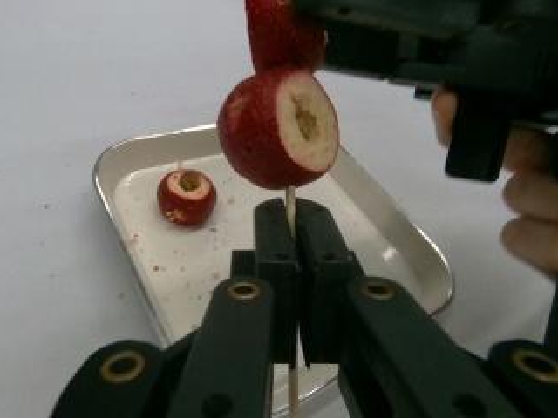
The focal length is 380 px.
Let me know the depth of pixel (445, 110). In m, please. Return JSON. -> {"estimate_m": 0.138}
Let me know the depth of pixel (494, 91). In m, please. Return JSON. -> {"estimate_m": 0.132}
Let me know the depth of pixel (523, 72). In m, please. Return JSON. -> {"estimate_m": 0.129}
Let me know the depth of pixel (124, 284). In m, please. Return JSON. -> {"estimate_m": 0.161}
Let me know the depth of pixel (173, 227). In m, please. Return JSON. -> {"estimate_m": 0.186}
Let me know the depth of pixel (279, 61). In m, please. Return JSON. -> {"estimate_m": 0.087}
